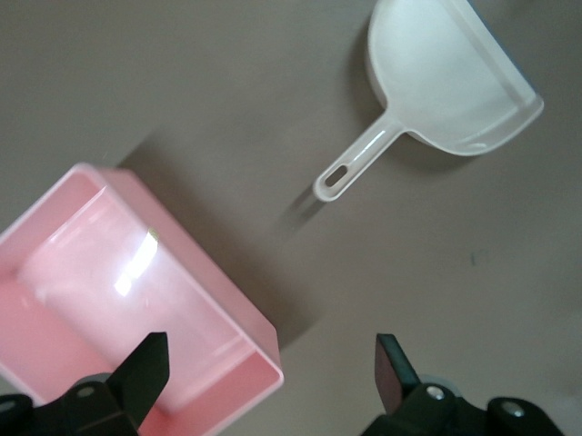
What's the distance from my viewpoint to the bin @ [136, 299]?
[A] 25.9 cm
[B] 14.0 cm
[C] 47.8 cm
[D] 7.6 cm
C
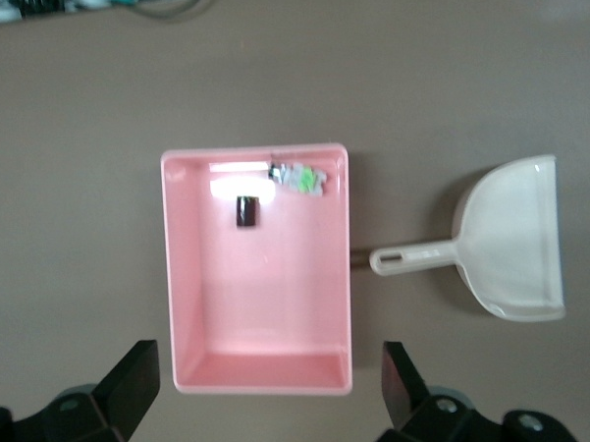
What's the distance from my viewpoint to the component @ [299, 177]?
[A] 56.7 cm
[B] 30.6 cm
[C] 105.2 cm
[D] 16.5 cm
A
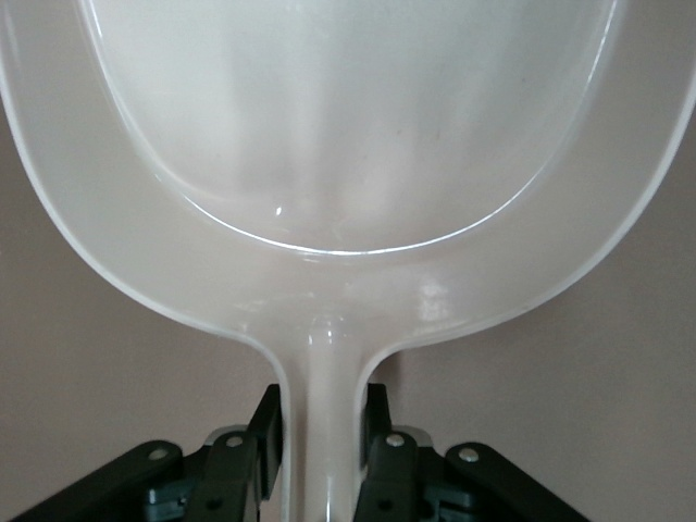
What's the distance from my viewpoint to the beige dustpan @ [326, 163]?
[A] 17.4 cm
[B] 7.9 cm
A
